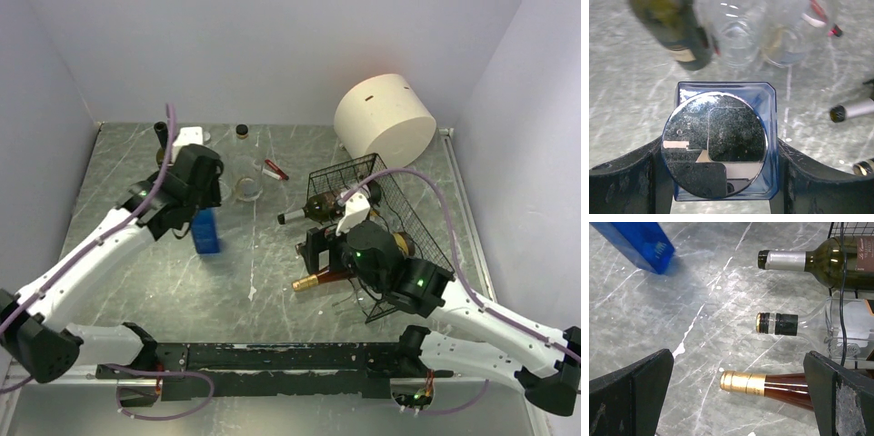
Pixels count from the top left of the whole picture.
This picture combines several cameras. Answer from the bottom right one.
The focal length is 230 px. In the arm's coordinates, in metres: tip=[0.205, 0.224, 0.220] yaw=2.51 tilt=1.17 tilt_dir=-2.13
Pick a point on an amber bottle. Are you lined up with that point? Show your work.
Amber bottle: at (782, 388)
Going straight down, the gripper lands at: (764, 377)
Error right in the picture ≈ 0.024 m
Error up in the picture ≈ -0.014 m
Picture right, in the arm's axes = (cos(yaw), sin(yaw)) = (cos(2.51), sin(2.51)) = (-0.807, 0.590)
Picture up, in the arm's axes = (-sin(yaw), cos(yaw)) = (-0.590, -0.807)
Move = error right × picture right + error up × picture up = 0.024 × (-0.807, 0.590) + (-0.014) × (-0.590, -0.807) = (-0.011, 0.025) m
Goal = tip + move = (0.205, 0.224) + (-0.011, 0.025) = (0.194, 0.249) m
Length of the move = √((-0.011)² + 0.025²) = 0.027 m
Lined up (within 0.02 m)? 0.027 ≥ 0.02, so no
